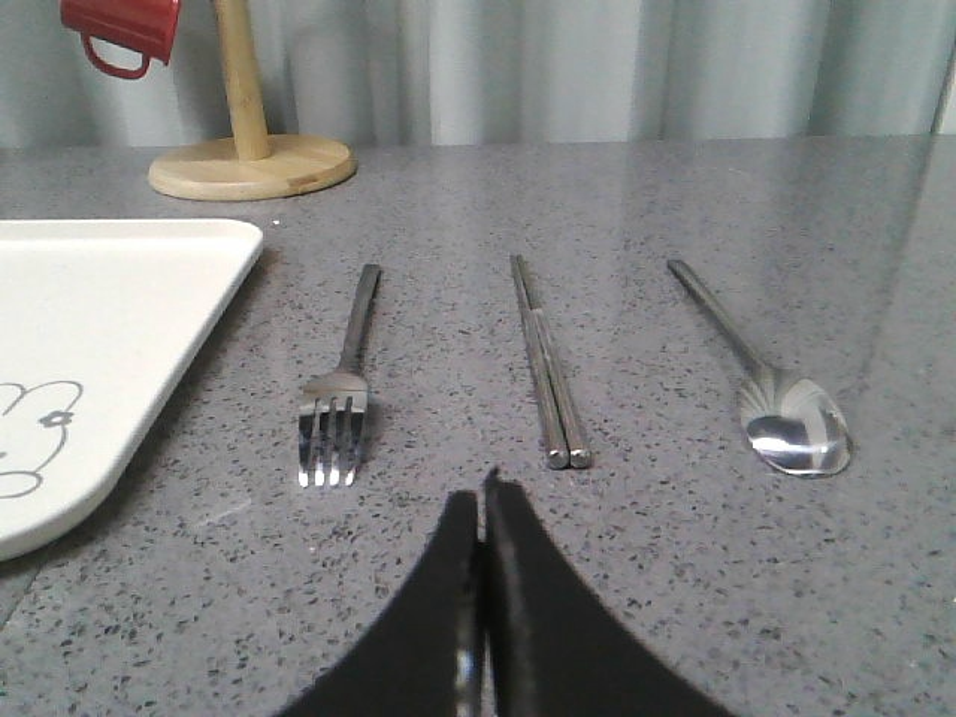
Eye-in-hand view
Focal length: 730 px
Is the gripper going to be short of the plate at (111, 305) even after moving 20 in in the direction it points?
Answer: No.
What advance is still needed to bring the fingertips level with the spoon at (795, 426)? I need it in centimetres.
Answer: Around 13.5 cm.
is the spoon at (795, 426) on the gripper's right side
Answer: Yes.
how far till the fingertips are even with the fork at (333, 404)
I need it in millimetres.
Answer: Around 141 mm.
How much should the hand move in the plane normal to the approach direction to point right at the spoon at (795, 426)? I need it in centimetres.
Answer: Right by 10.8 cm; down by 4.8 cm.
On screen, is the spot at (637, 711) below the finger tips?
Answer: Yes.
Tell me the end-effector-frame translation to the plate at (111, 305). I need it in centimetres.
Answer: Left by 17.9 cm; down by 3.8 cm; forward by 24.1 cm.
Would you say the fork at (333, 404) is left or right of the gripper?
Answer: Left.
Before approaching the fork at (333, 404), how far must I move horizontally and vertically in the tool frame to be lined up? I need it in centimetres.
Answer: Left by 5.4 cm; down by 4.3 cm.
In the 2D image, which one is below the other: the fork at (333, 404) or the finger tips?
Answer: The finger tips.
